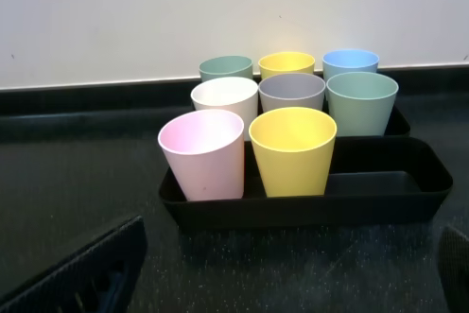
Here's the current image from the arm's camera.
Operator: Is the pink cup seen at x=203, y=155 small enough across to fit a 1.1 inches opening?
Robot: no
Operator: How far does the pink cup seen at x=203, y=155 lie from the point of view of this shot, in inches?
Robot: about 9.9 inches
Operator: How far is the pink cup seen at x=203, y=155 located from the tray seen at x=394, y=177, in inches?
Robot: about 8.3 inches
